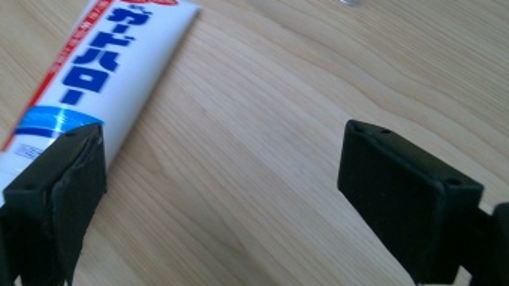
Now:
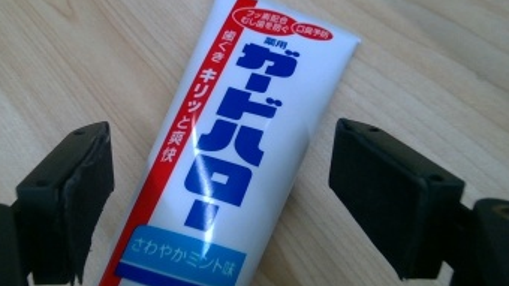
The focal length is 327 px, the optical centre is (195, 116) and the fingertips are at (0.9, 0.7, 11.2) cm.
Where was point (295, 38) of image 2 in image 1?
[151, 4]
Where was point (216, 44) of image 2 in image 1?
[93, 8]
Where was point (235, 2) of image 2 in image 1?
out of view
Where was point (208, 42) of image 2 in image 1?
[88, 8]
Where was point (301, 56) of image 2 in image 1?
[154, 14]
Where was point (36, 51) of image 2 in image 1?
out of view
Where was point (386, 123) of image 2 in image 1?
[222, 58]
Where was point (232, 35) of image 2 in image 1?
[105, 3]
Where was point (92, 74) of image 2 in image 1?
[11, 43]
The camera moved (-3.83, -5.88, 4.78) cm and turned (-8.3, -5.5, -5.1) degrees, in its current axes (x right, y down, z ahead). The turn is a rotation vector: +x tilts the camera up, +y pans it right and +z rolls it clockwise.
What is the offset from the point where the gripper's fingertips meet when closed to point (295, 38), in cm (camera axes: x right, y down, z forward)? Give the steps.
Match in image 1: (151, 4)
Lens distortion: small
With the camera's turn undone = (151, 4) rotated by (8.3, 5.5, 5.1) degrees = (194, -53)
Parallax in x = 194 - 295 = -101 px
Pixels from centre = 194 - 195 = -1 px
Depth = (focal length * move right - pixels from centre * move ahead) / parallax = (327 * (-3.83) - (-1) * 4.78) / (-101) = (-1252.41 - (-4.78)) / (-101) = -1247.63 / (-101) = 12.4 cm
Right of the camera = (x - centre x) * depth / focal length = (295 - 195) * 12.4 / 327 = 3.8 cm
Down from the camera = (y - centre y) * depth / focal length = (38 - 116) * 12.4 / 327 = -3.0 cm
From the fingertips = (right, down, depth) - fingertips = (3.8, -3.0, 12.4) - (0.9, 0.7, 11.2) = (2.9, -3.7, 1.2) cm
Would the fingertips close on that exact spot? no
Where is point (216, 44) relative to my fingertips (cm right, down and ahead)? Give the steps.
Match in image 1: (93, 8)
Lens distortion: small
With the camera's turn undone = (93, 8) rotated by (8.3, 5.5, 5.1) degrees = (134, -52)
Parallax in y = -52 - 44 = -96 px
Pixels from centre = -52 - 116 = -168 px
Depth = (focal length * move down - pixels from centre * move ahead) / parallax = (327 * (-5.88) - (-168) * 4.78) / (-96) = (-1922.76 - (-803.04)) / (-96) = -1119.72 / (-96) = 11.7 cm
Right of the camera = (x - centre x) * depth / focal length = (216 - 195) * 11.7 / 327 = 0.8 cm
Down from the camera = (y - centre y) * depth / focal length = (44 - 116) * 11.7 / 327 = -2.6 cm
From the fingertips = (right, down, depth) - fingertips = (0.8, -2.6, 11.7) - (0.9, 0.7, 11.2) = (-0.1, -3.3, 0.5) cm
Would the fingertips close on that exact spot? no
